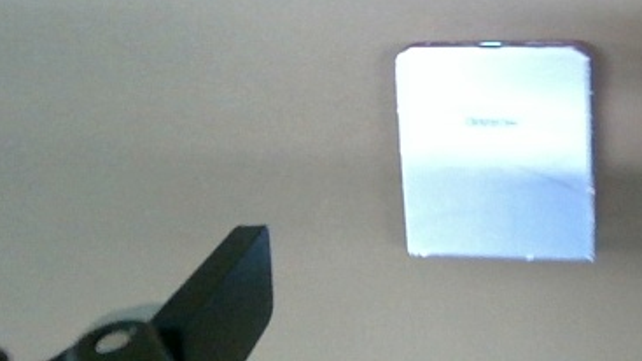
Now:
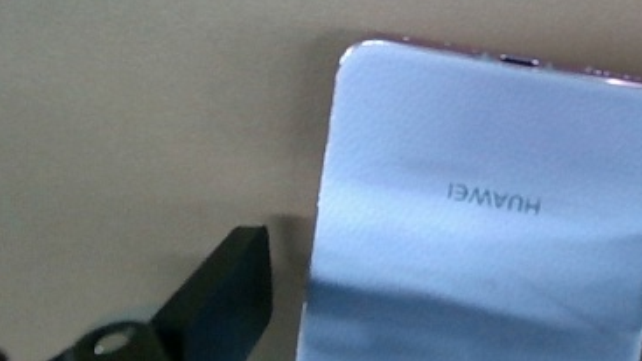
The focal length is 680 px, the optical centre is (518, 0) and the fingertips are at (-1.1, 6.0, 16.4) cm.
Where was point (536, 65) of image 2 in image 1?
[506, 43]
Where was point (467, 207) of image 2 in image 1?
[478, 129]
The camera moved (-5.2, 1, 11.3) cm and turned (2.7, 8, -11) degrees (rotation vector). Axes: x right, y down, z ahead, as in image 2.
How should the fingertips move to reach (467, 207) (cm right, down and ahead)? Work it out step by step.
Match in image 1: (478, 129)
Lens distortion: small
Without the rotation = (478, 129) rotated by (-2.7, -8, 11) degrees = (353, 146)
Parallax in x = 353 - 467 = -114 px
Pixels from centre = 353 - 518 = -165 px
Depth = (focal length * move right - pixels from centre * move ahead) / parallax = (680 * (-5.2) - (-165) * 11.3) / (-114) = (-3536 - (-1864.5)) / (-114) = -1671.5 / (-114) = 14.7 cm
Right of the camera = (x - centre x) * depth / focal length = (467 - 518) * 14.7 / 680 = -1.1 cm
Down from the camera = (y - centre y) * depth / focal length = (207 - 0) * 14.7 / 680 = 4.5 cm
Offset = (right, down, depth) - fingertips = (-1.1, 4.5, 14.7) - (-1.1, 6.0, 16.4) = (0.0, -1.5, -1.7) cm
If I closed now, would that point be between the fingertips? maybe
